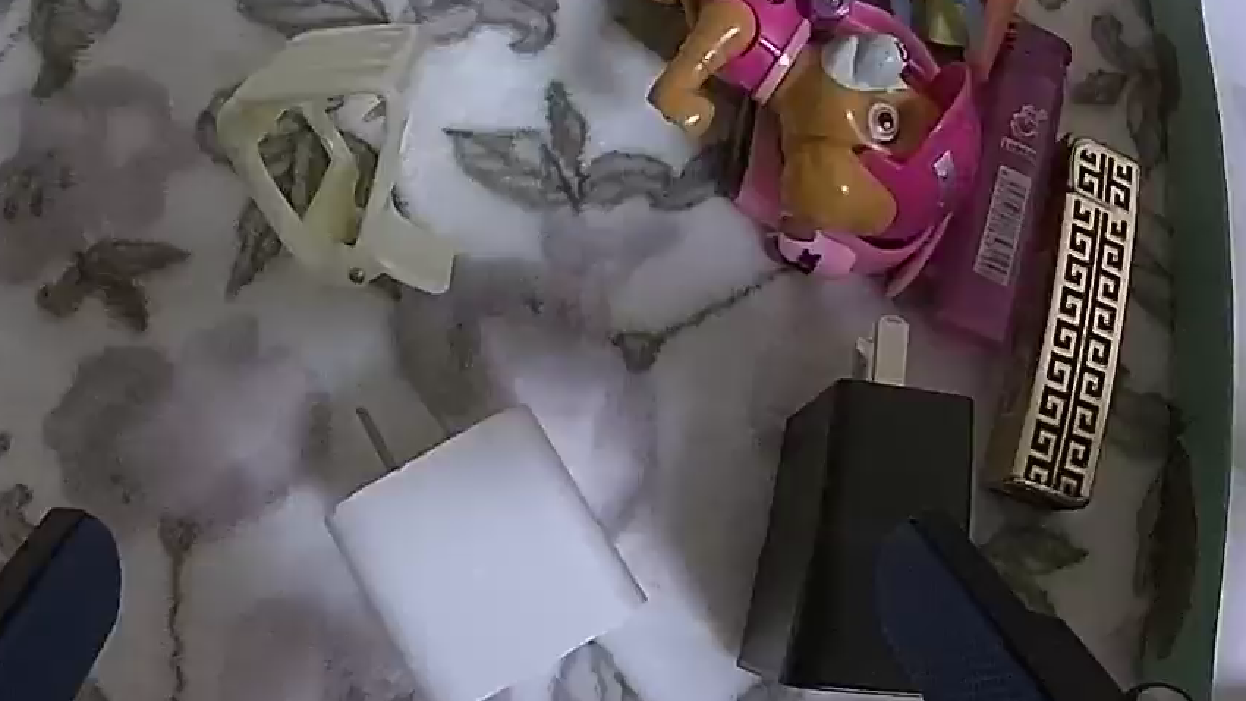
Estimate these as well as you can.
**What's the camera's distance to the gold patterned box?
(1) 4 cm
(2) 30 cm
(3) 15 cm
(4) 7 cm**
3

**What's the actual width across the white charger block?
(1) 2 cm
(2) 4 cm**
2

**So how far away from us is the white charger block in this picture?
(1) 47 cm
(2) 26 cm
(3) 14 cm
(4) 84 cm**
3

